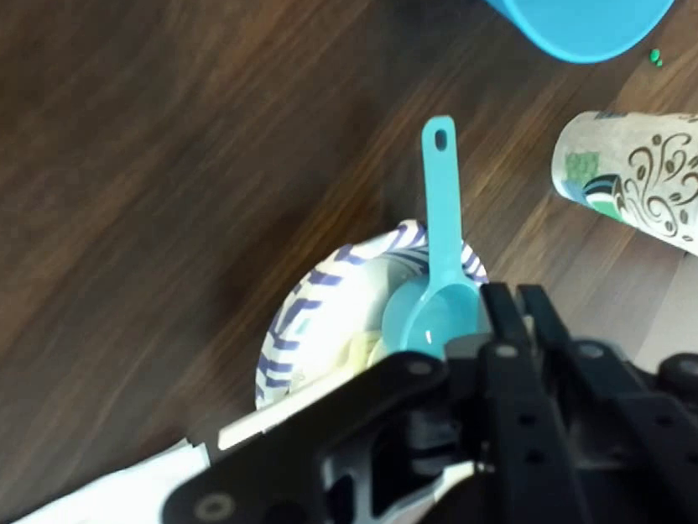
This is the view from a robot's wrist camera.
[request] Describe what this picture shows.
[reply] A black gripper reaches over a dark wood-grain surface with a blue scoop in a striped bowl, a patterned cup lying on its side, a blue container and something white and papery.
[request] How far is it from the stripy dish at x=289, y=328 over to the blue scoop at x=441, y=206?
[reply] 9.1 centimetres.
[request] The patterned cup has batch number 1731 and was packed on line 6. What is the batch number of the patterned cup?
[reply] The patterned cup's batch number is 1731.
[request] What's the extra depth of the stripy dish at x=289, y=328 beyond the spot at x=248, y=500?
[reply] 20.4 centimetres.
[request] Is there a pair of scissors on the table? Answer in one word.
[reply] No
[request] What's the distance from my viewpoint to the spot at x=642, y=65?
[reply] 42.6 centimetres.
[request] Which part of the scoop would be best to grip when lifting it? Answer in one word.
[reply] Handle
